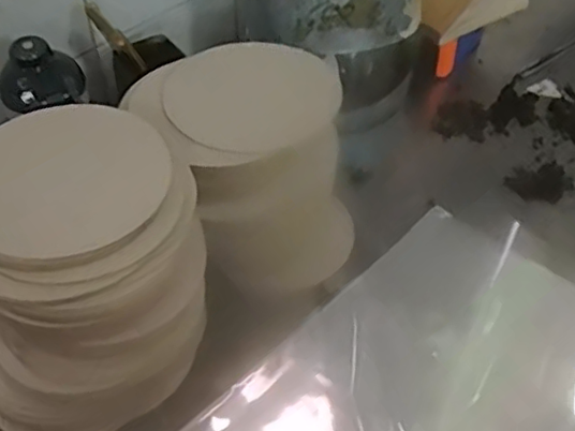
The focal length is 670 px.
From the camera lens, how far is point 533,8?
0.966m

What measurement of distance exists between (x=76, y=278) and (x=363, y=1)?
1.234 feet

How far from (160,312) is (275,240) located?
170mm

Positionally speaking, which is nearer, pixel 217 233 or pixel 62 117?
pixel 62 117

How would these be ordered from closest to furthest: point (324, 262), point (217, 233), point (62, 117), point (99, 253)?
point (99, 253) < point (62, 117) < point (217, 233) < point (324, 262)

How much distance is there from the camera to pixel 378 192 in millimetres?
748

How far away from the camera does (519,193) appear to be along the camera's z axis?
716mm

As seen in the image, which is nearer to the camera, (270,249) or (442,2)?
(270,249)

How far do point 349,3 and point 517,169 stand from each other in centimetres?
27.6

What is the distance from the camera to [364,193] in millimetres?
745

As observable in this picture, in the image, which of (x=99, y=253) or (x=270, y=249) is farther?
(x=270, y=249)

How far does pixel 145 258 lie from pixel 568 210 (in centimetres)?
47.3

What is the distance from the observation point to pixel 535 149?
767 mm

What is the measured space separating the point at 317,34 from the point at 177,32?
7.35 inches

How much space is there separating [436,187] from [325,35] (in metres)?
0.216

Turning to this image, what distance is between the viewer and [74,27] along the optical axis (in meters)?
0.632

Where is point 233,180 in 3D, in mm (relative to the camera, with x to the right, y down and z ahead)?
(-45, -29, 546)

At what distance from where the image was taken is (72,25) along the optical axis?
630mm

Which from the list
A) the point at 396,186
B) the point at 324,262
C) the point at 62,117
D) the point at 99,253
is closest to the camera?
the point at 99,253

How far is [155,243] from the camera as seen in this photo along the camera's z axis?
43.4 cm

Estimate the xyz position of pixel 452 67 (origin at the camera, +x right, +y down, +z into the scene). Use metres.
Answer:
(0.208, -0.189, 0.857)

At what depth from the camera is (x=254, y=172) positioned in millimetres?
558

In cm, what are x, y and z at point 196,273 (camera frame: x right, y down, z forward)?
(-6.4, 4.1, 46.8)
